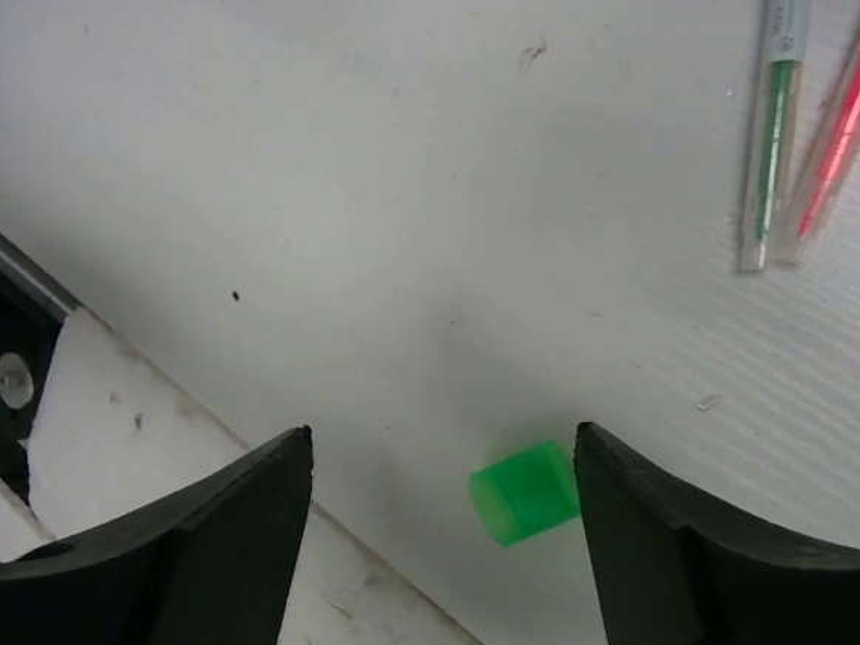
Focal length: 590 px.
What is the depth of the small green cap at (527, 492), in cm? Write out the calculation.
Physical size: about 2.5 cm
Opposite edges: (511, 457), (545, 531)
Apparent size = sqrt((545 - 511)^2 + (531 - 457)^2) = 81 px
Distance = focal length * physical size / apparent size = 590 * 2.5 / 81 = 18.2 cm
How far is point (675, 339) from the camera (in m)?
0.172
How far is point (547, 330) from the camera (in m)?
0.189
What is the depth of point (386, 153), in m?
0.207
